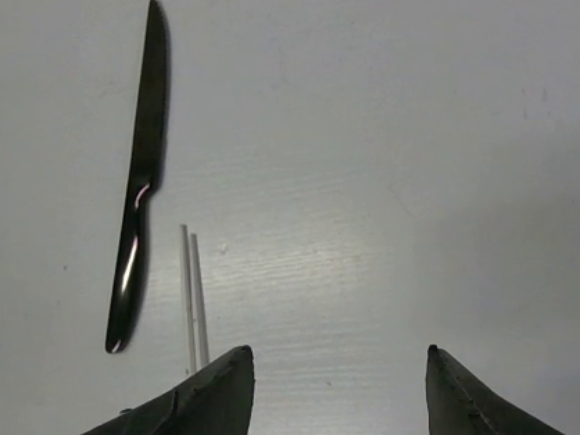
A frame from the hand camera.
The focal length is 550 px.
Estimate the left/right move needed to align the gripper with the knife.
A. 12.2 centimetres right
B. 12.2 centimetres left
B
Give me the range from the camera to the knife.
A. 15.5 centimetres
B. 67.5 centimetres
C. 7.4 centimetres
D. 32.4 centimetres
D
